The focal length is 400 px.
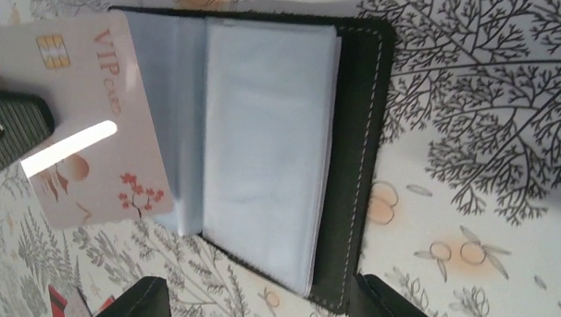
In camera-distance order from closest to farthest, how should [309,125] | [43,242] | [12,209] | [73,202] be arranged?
[309,125], [73,202], [43,242], [12,209]

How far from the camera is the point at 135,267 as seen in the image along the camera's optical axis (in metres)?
0.25

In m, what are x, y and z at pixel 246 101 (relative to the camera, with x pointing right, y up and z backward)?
(-0.013, 0.021, -0.147)

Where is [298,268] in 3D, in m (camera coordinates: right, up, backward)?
(0.006, -0.041, -0.147)

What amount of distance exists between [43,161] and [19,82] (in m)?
0.03

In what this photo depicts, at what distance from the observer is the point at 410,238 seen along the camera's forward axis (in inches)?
5.09

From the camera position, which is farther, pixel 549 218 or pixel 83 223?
pixel 83 223

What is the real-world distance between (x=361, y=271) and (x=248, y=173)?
0.06m

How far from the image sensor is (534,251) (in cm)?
10.8

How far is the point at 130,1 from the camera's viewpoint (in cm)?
19.4

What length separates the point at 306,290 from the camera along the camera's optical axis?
0.482 feet

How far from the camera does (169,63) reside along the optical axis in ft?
0.54

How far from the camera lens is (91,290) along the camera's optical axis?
302 millimetres

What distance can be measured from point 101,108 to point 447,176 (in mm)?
120

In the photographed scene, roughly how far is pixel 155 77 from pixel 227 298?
0.366 feet

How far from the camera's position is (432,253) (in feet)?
0.41

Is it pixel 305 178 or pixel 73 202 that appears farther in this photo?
pixel 73 202

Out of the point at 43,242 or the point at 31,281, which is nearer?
the point at 43,242

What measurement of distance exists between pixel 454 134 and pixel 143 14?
14.4 cm

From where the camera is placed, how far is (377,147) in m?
0.13

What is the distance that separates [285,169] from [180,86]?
0.195 ft

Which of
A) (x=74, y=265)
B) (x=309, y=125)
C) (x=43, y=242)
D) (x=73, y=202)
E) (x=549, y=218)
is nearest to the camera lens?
(x=549, y=218)

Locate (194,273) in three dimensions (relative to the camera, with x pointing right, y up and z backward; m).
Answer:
(-0.046, -0.061, -0.208)
